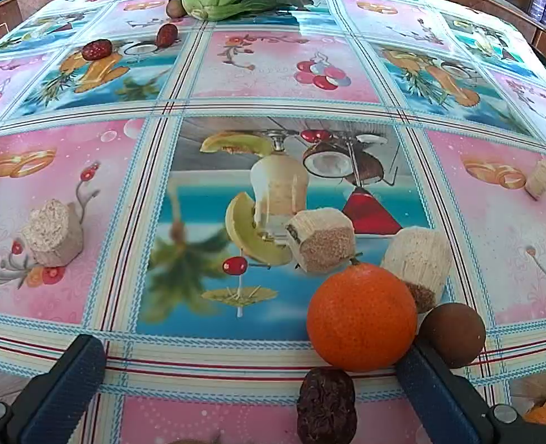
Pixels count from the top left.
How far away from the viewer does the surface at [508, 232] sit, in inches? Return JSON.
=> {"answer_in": 6.0}
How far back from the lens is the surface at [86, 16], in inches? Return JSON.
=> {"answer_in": 13.4}
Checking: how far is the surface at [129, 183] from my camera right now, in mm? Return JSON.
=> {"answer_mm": 156}
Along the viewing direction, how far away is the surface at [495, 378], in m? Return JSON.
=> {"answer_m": 0.105}
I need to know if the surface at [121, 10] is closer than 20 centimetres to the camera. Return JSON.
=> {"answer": false}
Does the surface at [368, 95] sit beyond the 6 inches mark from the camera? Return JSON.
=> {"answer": true}
